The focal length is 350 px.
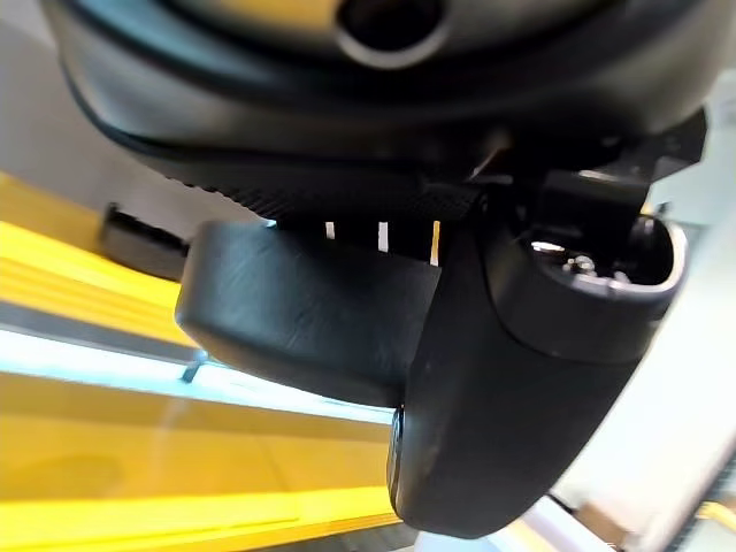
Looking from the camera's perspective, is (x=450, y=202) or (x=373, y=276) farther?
(x=373, y=276)

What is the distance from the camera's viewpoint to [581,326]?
60mm

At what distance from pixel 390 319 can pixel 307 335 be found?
24 millimetres

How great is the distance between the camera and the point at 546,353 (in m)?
0.064

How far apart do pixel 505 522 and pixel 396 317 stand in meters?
0.059

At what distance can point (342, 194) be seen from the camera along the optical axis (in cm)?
7.0

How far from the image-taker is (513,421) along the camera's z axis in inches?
2.83

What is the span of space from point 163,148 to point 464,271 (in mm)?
59

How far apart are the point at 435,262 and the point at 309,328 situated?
0.045 m

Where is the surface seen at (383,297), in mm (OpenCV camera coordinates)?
(0, 2, 103)

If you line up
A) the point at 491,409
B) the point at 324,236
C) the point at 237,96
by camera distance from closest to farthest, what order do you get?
1. the point at 237,96
2. the point at 491,409
3. the point at 324,236

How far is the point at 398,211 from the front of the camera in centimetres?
8.0

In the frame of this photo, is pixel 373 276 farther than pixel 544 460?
Yes

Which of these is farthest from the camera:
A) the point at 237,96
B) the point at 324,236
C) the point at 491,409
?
the point at 324,236

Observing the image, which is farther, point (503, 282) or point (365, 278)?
point (365, 278)

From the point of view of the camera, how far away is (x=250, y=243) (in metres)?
0.100

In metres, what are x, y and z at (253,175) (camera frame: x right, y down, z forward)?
(-0.024, -0.021, 0.063)

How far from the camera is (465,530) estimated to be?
3.65 inches

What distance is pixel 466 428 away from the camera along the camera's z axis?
0.075m

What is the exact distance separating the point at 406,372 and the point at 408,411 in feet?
0.034

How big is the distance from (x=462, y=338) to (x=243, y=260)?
0.212 ft

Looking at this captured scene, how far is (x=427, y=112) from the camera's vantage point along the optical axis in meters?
0.051

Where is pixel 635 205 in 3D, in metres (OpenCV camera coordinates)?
(0.042, -0.014, 0.059)
